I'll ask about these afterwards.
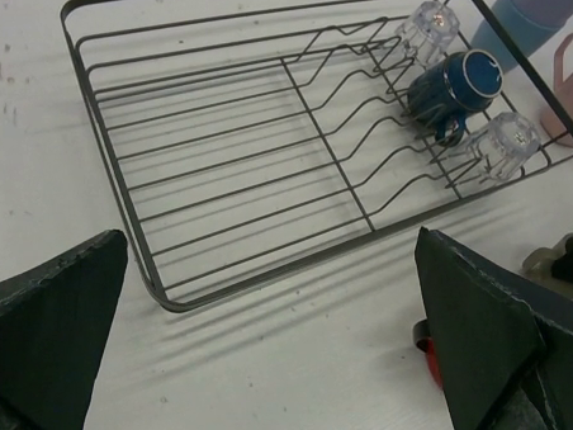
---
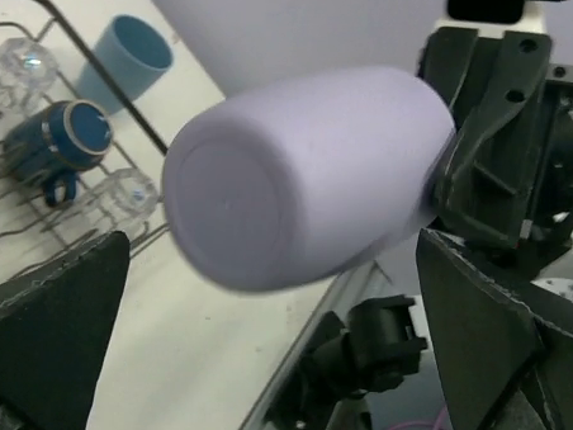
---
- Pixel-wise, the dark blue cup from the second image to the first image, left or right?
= right
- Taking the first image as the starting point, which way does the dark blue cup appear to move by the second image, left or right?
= left
